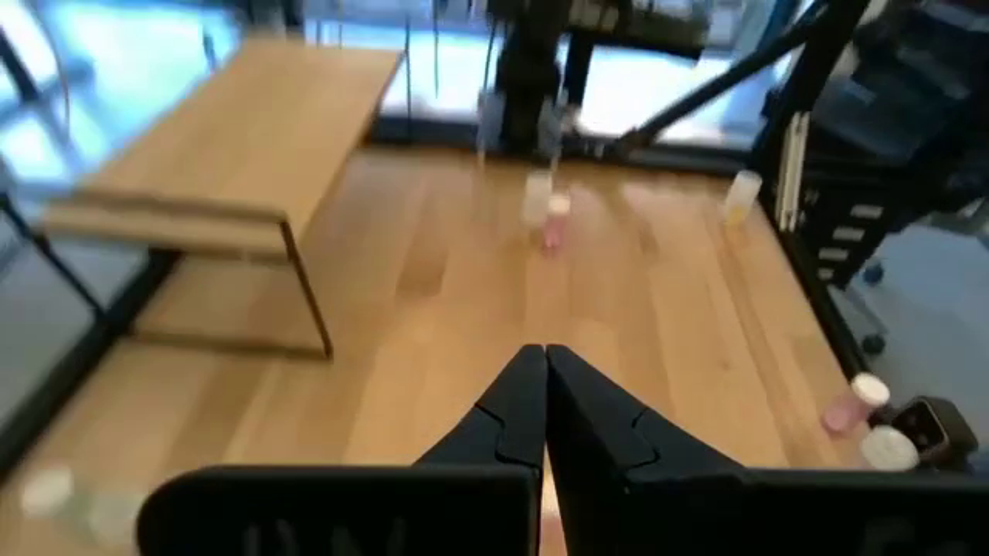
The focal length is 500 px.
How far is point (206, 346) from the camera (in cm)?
47.0
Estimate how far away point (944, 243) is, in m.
1.968
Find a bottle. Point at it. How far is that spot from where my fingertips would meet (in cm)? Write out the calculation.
Where the fingertips would meet: at (544, 369), depth ≈ 11.0 cm
Bottle: at (853, 406), depth ≈ 43.2 cm
Forward = object depth - fingertip depth = 43.2 - 11.0 = 32.2 cm
Right of the fingertips ≈ 30.1 cm
Down from the fingertips ≈ 9.0 cm
Distance = √(forward² + right² + down²) = √(32.2² + 30.1² + 9.0²) = 45.0 cm
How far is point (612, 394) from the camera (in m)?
0.078
